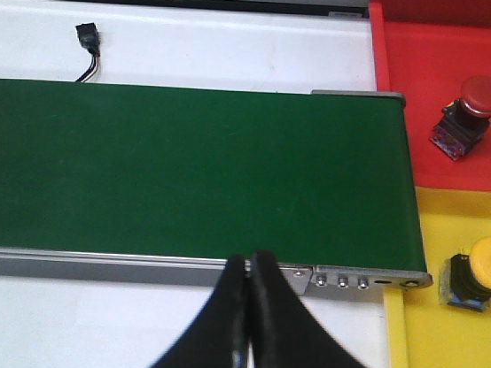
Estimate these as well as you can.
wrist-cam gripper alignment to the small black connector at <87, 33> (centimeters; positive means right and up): (-18.0, +4.1)
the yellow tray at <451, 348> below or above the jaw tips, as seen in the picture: below
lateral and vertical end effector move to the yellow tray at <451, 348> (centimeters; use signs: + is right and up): (+14.9, -17.2)
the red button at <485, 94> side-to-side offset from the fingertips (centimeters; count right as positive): +18.7
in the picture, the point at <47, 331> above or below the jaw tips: below
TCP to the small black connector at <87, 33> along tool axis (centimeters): 40.1
